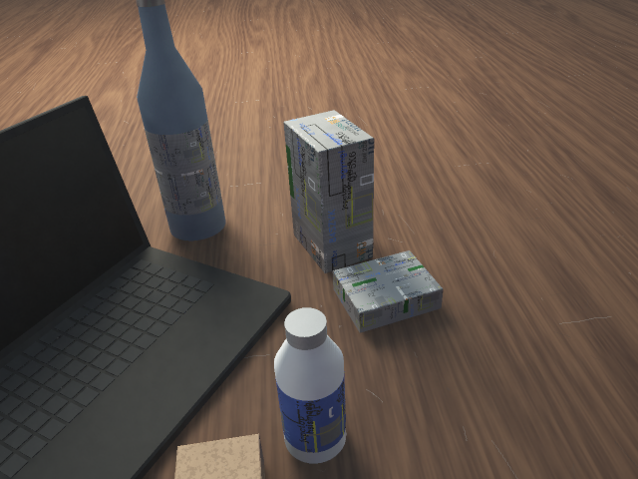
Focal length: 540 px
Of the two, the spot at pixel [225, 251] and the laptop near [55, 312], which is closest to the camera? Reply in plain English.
Between the laptop near [55, 312] and the spot at pixel [225, 251], the nearer to the camera turns out to be the laptop near [55, 312].
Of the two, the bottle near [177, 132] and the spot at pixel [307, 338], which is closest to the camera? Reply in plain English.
Between the spot at pixel [307, 338] and the bottle near [177, 132], the nearer to the camera turns out to be the spot at pixel [307, 338].
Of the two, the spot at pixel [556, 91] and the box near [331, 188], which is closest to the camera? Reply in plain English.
Between the box near [331, 188] and the spot at pixel [556, 91], the nearer to the camera turns out to be the box near [331, 188].
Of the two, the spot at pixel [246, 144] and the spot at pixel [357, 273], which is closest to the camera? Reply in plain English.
Between the spot at pixel [357, 273] and the spot at pixel [246, 144], the nearer to the camera turns out to be the spot at pixel [357, 273].
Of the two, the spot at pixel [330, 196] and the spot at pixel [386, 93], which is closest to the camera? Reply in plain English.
Between the spot at pixel [386, 93] and the spot at pixel [330, 196], the nearer to the camera turns out to be the spot at pixel [330, 196].
